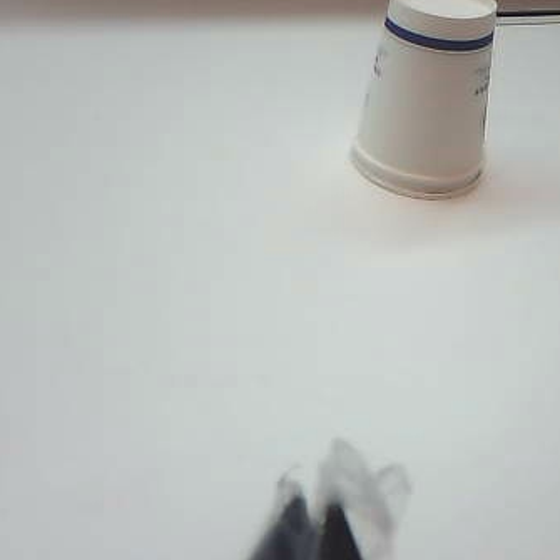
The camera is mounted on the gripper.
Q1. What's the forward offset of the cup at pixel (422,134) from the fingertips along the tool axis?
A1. 29.7 centimetres

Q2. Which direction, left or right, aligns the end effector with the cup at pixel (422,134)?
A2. right

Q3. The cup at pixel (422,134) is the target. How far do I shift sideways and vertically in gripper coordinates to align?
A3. right 2.5 centimetres / down 7.3 centimetres

